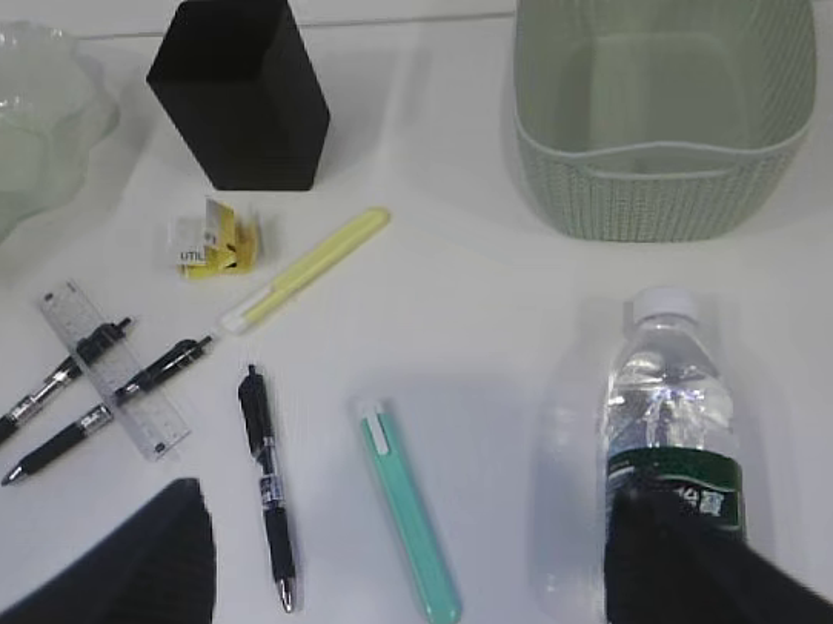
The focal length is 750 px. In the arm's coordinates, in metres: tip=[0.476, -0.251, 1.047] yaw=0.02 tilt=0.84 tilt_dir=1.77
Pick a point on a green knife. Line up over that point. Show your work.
Green knife: pixel (409, 507)
Where the gripper would land: (502, 604)
Offset right in the picture ≈ -0.045 m
Offset up in the picture ≈ 0.048 m
Picture right, in the arm's axes = (cos(yaw), sin(yaw)) = (cos(0.02), sin(0.02)) = (1.000, 0.020)
Picture up, in the arm's axes = (-sin(yaw), cos(yaw)) = (-0.020, 1.000)
Move = offset right × picture right + offset up × picture up = -0.045 × (1.000, 0.020) + 0.048 × (-0.020, 1.000) = (-0.046, 0.047) m
New position = tip + move = (0.476, -0.251) + (-0.046, 0.047) = (0.430, -0.204) m
Distance to move = √((-0.046)² + 0.047²) = 0.066 m
Lined up before the move (within 0.02 m)? 0.066 ≥ 0.02, so no
